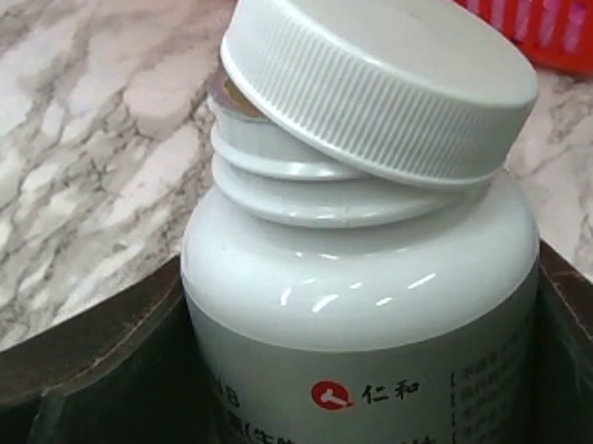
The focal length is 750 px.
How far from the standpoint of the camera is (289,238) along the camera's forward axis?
90mm

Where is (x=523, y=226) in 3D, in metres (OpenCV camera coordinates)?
(0.030, 0.001, 0.097)

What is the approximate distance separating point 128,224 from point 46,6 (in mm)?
216

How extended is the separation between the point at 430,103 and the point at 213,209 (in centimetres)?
3.6

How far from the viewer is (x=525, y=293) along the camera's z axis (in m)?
0.097

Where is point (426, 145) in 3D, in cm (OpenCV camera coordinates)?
(1.4, -0.8, 7.9)

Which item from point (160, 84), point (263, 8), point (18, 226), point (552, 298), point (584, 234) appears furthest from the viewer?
point (160, 84)

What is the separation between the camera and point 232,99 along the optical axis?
3.41 inches

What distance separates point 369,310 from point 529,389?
0.129ft

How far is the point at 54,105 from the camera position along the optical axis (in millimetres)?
449

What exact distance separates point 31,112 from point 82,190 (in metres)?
0.078

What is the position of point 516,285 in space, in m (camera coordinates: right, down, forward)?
(0.028, 0.008, 0.092)

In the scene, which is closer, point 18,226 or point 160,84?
point 18,226

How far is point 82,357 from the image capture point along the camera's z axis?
0.297 feet

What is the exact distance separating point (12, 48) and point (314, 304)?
458 millimetres

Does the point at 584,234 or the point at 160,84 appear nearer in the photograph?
the point at 584,234

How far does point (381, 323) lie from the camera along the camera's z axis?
86 millimetres

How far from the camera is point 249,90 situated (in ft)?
0.275

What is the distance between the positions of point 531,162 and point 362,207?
312mm

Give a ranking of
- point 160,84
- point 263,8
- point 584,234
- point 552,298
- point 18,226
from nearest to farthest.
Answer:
1. point 263,8
2. point 552,298
3. point 584,234
4. point 18,226
5. point 160,84

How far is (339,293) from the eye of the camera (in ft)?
0.284

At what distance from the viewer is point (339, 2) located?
8.5 cm

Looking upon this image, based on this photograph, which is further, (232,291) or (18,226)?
(18,226)
